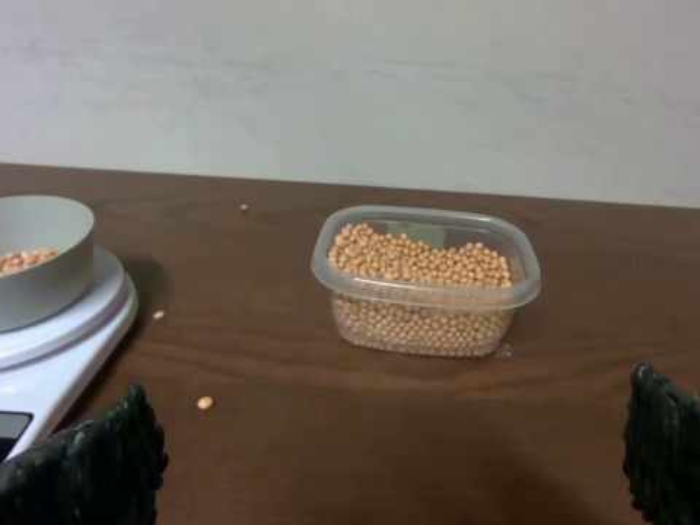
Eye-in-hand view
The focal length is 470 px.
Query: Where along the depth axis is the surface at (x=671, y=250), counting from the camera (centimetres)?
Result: About 50.2 cm.
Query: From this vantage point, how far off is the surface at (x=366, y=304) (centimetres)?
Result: About 32.0 cm.
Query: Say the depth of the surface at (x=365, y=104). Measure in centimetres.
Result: About 56.4 cm.
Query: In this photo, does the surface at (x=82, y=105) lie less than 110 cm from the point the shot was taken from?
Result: Yes.
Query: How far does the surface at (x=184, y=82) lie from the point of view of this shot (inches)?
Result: About 22.4 in.
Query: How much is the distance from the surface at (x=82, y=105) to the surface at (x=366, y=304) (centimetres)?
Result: About 48.5 cm.
